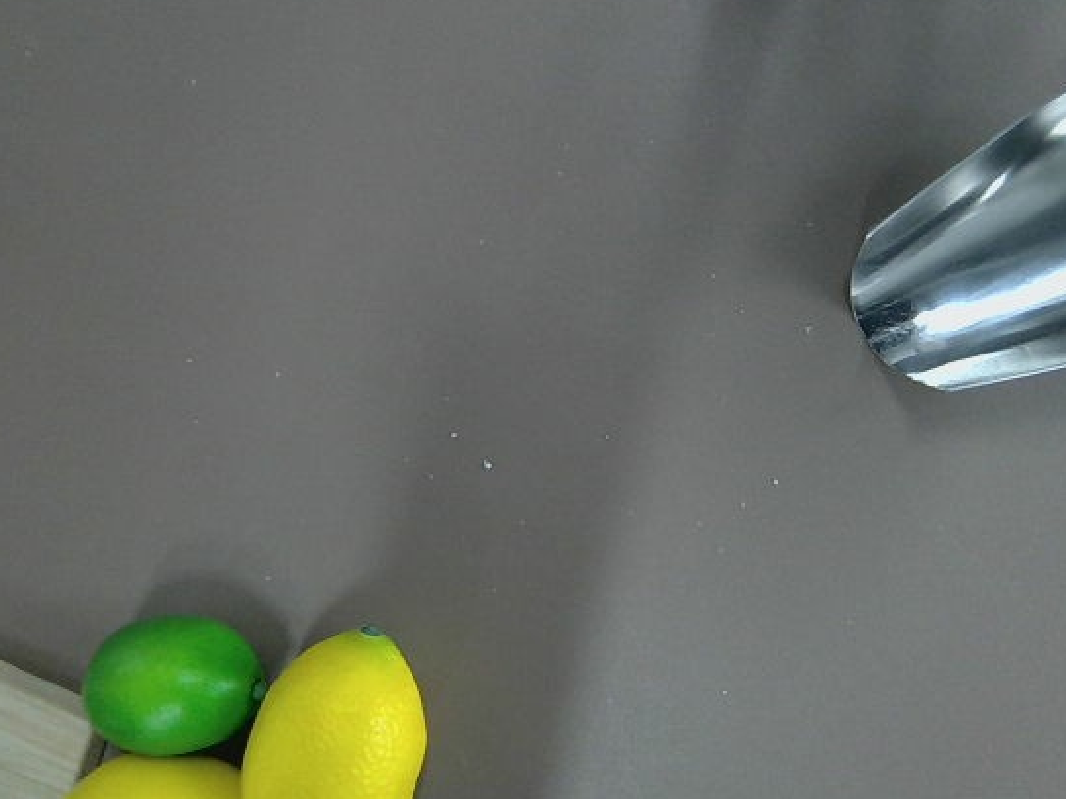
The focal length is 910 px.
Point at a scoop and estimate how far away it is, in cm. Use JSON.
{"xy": [1023, 265], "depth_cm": 34.1}
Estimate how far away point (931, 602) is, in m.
0.358
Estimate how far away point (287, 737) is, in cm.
33.2
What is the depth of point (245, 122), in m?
0.404
